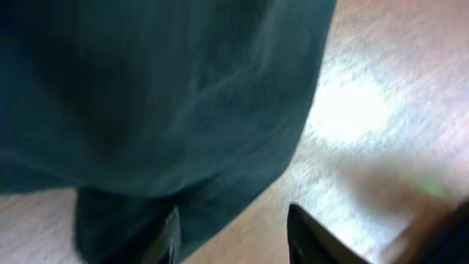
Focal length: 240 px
**Question:** In the gripper's frame of reference, is the cloth at column 162, row 103 up or down from the jaws' axis, and how much? Answer in a sentence.
**Answer:** The vertical component of the cloth at column 162, row 103's offset from the gripper axis, in the wrist image, is 3.4 centimetres up.

**Question:** How far forward must the end effector still travel before its fingertips draw even with the cloth at column 162, row 103? Answer in a sentence.
**Answer:** Depth-wise, along the approach, the cloth at column 162, row 103 lies in front of the fingers by 3.9 centimetres.

**Question:** Relative to my fingertips, how far to the side is the cloth at column 162, row 103? Answer in a sentence.
**Answer:** The left/right displacement of the cloth at column 162, row 103 relative to the tool tip is 3.5 centimetres to the left.

